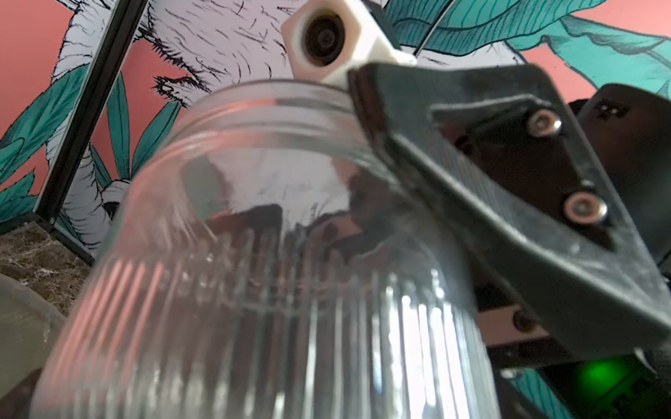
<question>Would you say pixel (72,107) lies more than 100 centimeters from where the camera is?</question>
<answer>No</answer>
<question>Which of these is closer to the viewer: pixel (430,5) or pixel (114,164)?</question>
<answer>pixel (430,5)</answer>
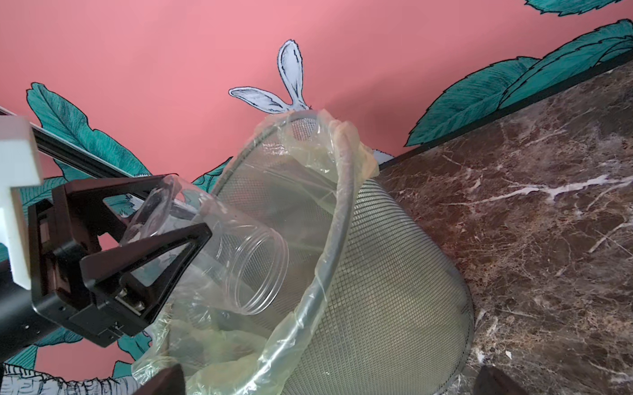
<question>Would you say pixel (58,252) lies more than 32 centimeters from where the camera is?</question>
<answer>No</answer>
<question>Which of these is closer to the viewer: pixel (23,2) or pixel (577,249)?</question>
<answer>pixel (577,249)</answer>
